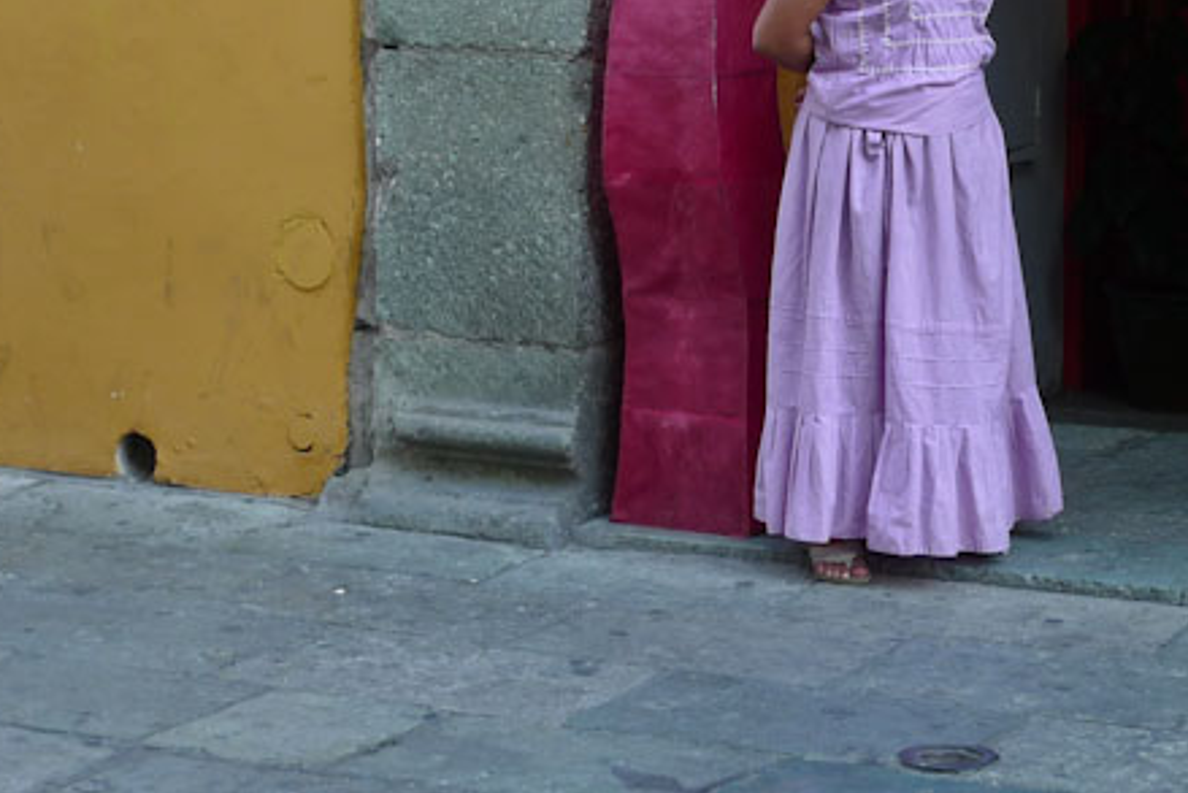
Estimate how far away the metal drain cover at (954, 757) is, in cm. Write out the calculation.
Edge pixels: (897, 758), (999, 758)
True size ≈ 16.2 cm
Size in pixels = 999 − 897 = 102 px
Focal length ≈ 2830 px
Distance from the camera = focal length × true size ÷ size in pixels = 2830 × 16.2 ÷ 102 = 449.5 cm
